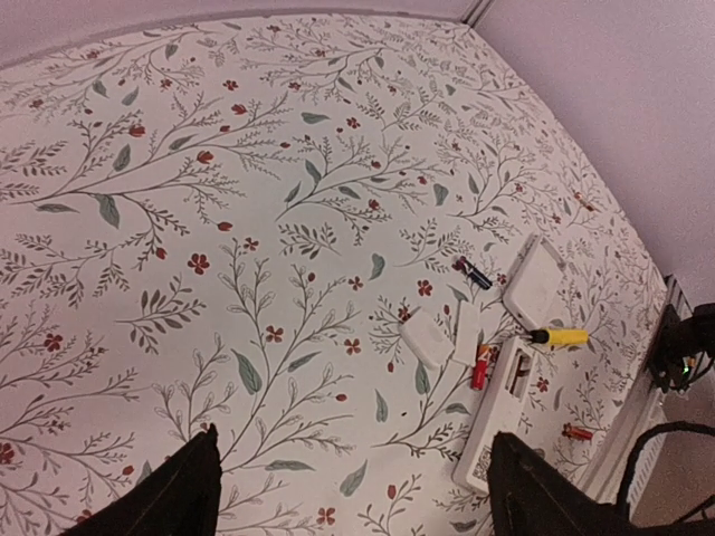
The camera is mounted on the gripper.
Give me the range from the camera to the spot at (497, 327). No need to be exact.
It's 36 centimeters away.
What's the z-distance of the spot at (613, 82) from the camera? No need to be exact.
I'd estimate 57 centimeters.
From the camera, how far is the spot at (285, 491)? No need to be exact.
23 centimeters or so.
What's the range from the camera to the spot at (365, 338)? No need to be exact.
It's about 30 centimeters away.
Say how far the spot at (497, 327) is from the spot at (365, 338). No need to be exact.
About 15 centimeters apart.
Let me know the depth of the spot at (479, 316). No need to be exact.
The spot at (479, 316) sits about 36 centimeters away.
